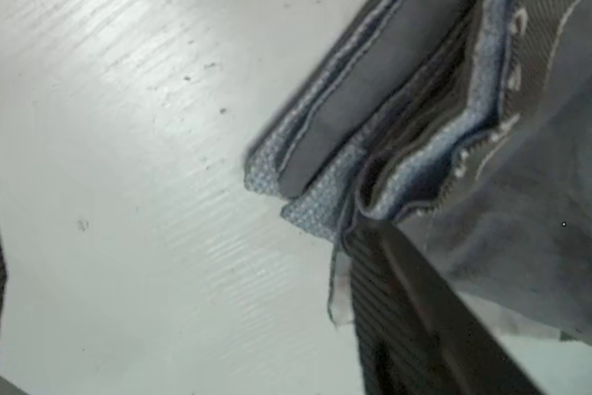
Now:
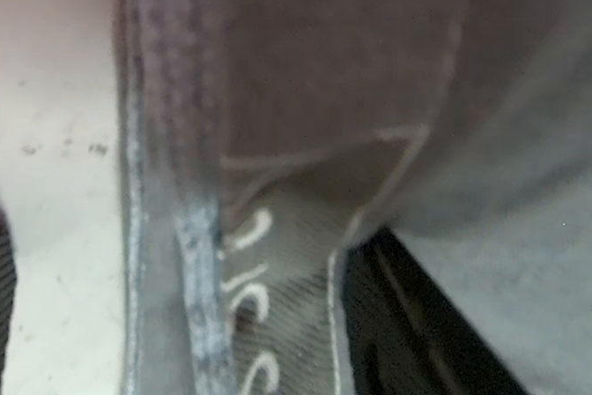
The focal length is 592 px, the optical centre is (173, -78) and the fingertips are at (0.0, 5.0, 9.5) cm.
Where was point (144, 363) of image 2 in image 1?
[355, 53]
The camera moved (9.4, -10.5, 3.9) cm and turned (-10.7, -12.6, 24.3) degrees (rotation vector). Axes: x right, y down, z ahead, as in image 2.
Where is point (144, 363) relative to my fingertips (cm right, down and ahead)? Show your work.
Match in image 1: (355, 53)
Lens distortion: small
Corrected for the turn = (355, 53) rotated by (10.7, 12.6, -24.3) degrees = (523, -172)
Shift in y = -172 - 363 = -535 px
Pixels from centre = -172 - (-78) = -94 px
Depth = (focal length * move down - pixels from centre * move ahead) / shift = (592 * (-10.5) - (-94) * 3.9) / (-535) = (-6216 - (-366.6)) / (-535) = -5849.4 / (-535) = 10.9 cm
Right of the camera ≈ -0.5 cm
Down from the camera ≈ 7.6 cm
Offset = (right, down, depth) - fingertips = (-0.5, 7.6, 10.9) - (0.0, 5.0, 9.5) = (-0.5, 2.6, 1.4) cm
Between the fingers? no
